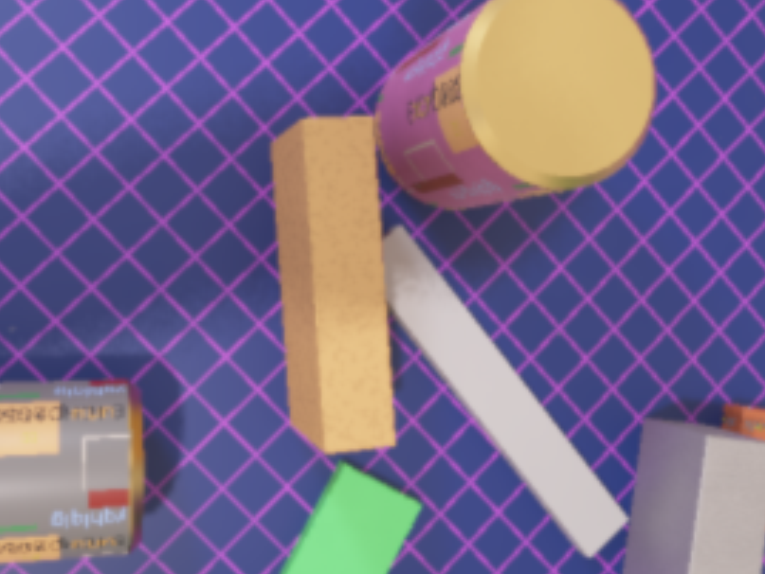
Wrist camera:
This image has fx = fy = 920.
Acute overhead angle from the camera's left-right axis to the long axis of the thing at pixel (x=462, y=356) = 51 deg
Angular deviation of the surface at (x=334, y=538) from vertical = 90 deg
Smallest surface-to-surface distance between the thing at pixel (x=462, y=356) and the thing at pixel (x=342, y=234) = 0.005 meters
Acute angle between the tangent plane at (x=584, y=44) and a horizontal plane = 0 deg
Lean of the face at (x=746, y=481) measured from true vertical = 90 deg
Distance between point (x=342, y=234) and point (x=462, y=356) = 0.104 meters
